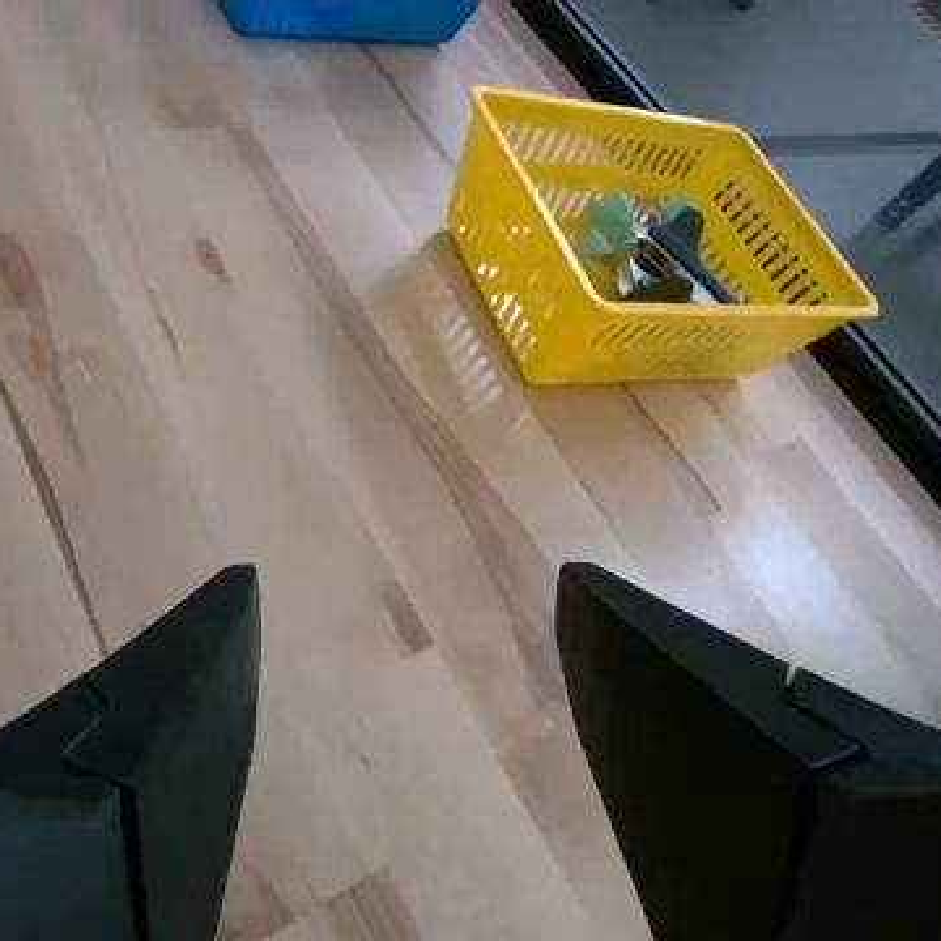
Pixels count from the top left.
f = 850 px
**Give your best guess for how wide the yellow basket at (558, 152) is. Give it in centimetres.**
17.0 centimetres

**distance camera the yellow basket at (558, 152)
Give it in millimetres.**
354 millimetres

